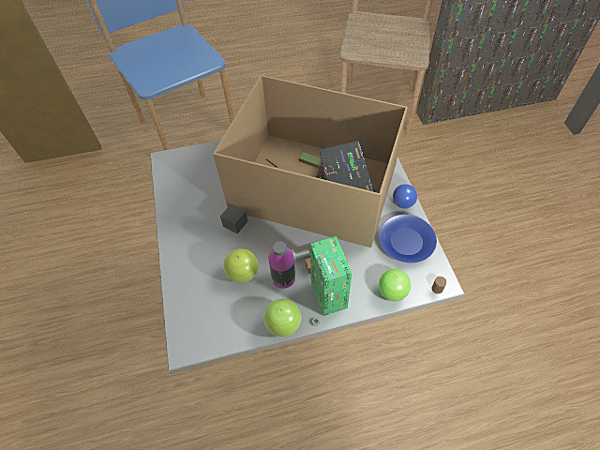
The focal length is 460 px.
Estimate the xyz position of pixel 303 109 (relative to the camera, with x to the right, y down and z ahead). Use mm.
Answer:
(10, -322, 1278)

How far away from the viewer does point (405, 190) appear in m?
1.196

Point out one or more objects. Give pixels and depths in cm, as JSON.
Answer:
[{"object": "block", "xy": [233, 218], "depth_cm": 118.7}, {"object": "plate", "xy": [408, 238], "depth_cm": 118.5}, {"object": "box", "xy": [330, 275], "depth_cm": 93.8}]

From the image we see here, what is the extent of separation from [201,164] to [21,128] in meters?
1.480

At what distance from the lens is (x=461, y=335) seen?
189.0 cm

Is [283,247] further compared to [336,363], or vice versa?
[336,363]

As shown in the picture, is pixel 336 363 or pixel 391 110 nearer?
pixel 391 110

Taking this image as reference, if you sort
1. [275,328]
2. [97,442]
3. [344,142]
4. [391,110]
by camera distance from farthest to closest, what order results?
[97,442] → [344,142] → [391,110] → [275,328]

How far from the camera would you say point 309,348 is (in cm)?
188.7

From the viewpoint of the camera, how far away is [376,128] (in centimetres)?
124.4

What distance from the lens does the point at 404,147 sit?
250.5 cm

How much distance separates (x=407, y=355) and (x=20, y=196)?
6.638 feet

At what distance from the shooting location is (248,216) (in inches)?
49.13

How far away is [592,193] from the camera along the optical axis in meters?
2.285

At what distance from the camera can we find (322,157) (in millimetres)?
1138

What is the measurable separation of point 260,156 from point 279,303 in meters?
0.517

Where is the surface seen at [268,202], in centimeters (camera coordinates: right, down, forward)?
(-7.8, -5.8, 116.5)

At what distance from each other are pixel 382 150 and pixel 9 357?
5.566 feet
